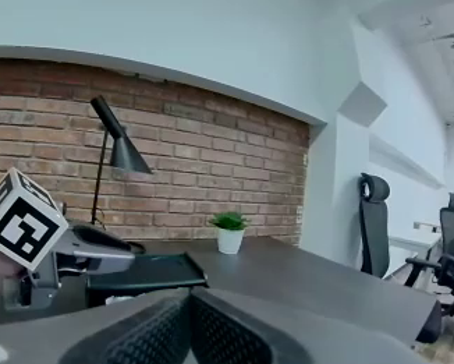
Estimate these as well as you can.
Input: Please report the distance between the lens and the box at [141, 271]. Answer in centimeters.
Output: 41.5 cm or so.
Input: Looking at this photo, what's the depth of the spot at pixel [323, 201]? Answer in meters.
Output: It's about 1.203 m away.
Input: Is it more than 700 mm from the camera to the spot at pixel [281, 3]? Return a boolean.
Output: true
